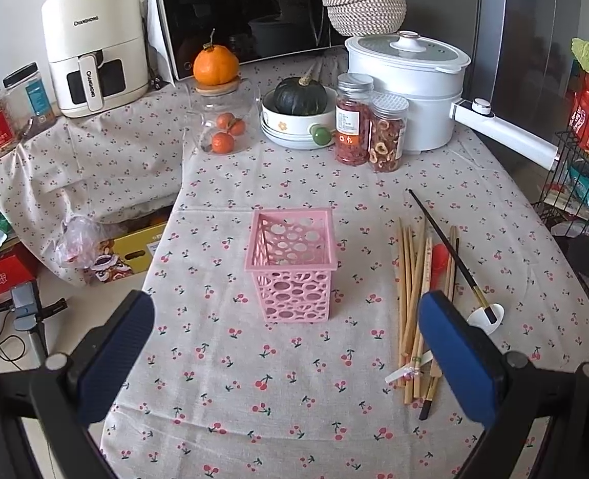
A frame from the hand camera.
| viewer distance to the spot at pixel x=490, y=386 | 63mm |
| range delta the spot at pixel x=32, y=184 minus the spot at pixel x=125, y=348 | 430mm |
| sensor-to-spot at pixel x=375, y=389 distance | 273mm |
| farthest of the spot at pixel x=263, y=227 and the spot at pixel x=274, y=102 | the spot at pixel x=274, y=102 |
| distance from camera to the spot at pixel x=317, y=101 | 516mm |
